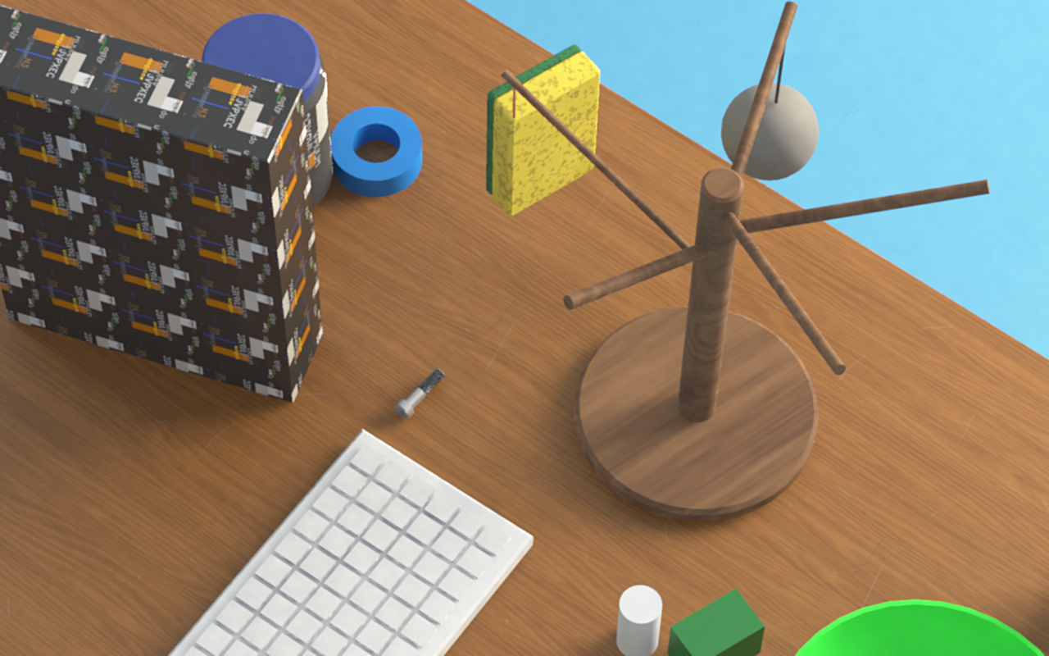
- Please report the distance between the lens and the sponge at (532, 139). Measure in feet. Digits only.
= 6.0
- At what distance from the camera does the bolt at (418, 394) appear, in feet? Digits only.
= 6.3
- Between the spot at pixel (952, 180) and the ball at (775, 134), which is nearer the lens?
= ball at (775, 134)
- Estimate depth: the cylinder at (638, 621). Measure in feet. Digits only.
= 5.9
- I'd like the distance from the camera to the spot at pixel (183, 344). Measure in feet. Digits only.
= 6.3
- Please verify whether the lens is less than 6 feet from the spot at pixel (624, 85). (yes/no)
= No
- What's the length of the vector from the cylinder at (638, 621) to the bolt at (418, 394), in feet? Digits only.
= 0.7
- From the viewpoint of this shot, is the spot at pixel (318, 171) under 9 feet away? (yes/no)
= Yes
